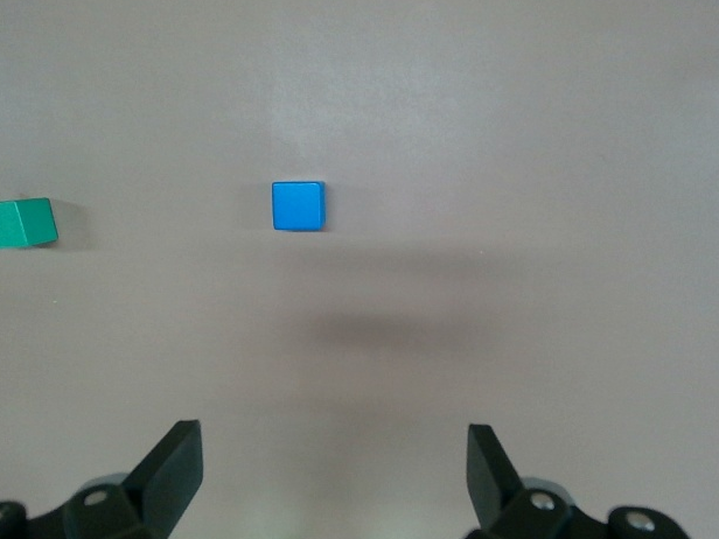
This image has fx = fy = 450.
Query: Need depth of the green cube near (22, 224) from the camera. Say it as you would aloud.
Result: forty-nine centimetres
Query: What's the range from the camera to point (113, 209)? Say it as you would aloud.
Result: fifty-three centimetres
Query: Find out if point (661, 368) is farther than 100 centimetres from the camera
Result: no
